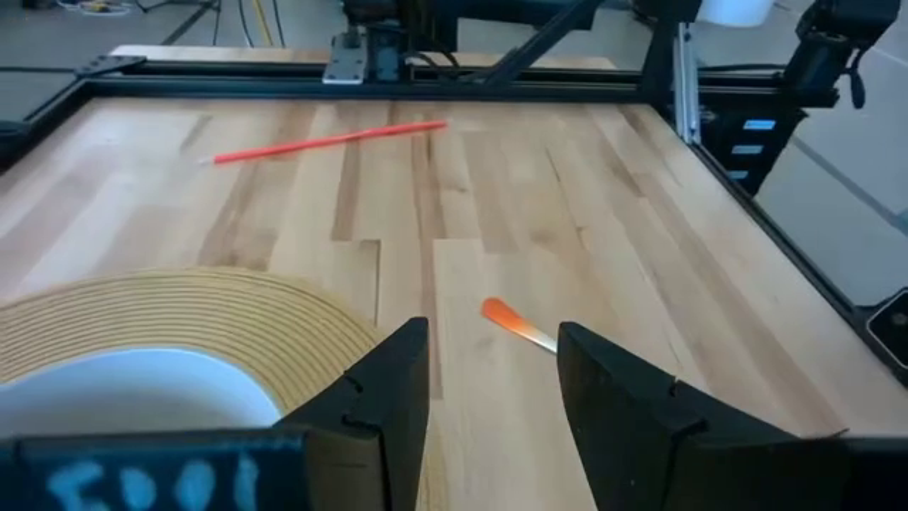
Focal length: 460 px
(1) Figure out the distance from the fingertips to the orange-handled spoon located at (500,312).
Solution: Approximately 237 mm.
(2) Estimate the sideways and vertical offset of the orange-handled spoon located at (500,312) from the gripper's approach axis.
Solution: Right: 21 mm, down: 100 mm.
